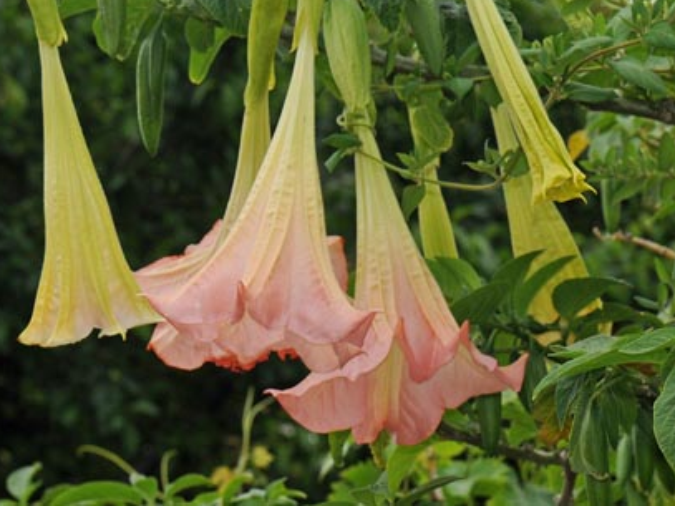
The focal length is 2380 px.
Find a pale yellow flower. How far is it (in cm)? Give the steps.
Location: (78, 234)
Endpoints: (48, 45), (88, 334)
Size in the image = sqrt((88 - 48)^2 + (334 - 45)^2) = 292 px
Actual size ≈ 16.1 cm
Depth = focal length * actual size / size in the image = 2380 * 16.1 / 292 = 131.2 cm
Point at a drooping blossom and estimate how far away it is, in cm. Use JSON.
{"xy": [269, 231], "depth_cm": 126.8}
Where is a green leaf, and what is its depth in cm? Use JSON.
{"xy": [621, 352], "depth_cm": 129.7}
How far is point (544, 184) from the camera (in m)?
1.242
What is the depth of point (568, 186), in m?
1.241
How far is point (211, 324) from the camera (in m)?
1.246
